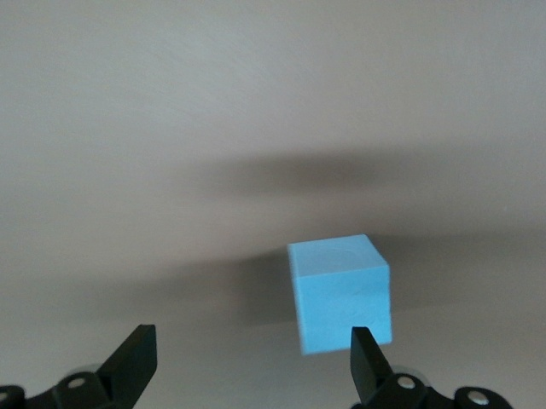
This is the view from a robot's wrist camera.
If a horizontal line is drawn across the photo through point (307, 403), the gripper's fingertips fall above it.
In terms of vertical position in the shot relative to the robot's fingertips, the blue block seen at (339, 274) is further up.
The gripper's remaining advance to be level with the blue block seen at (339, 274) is 0.8 inches.
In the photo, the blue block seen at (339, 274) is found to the right of the gripper.
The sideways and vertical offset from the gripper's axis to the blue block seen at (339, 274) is 1.8 inches to the right and 0.9 inches up.
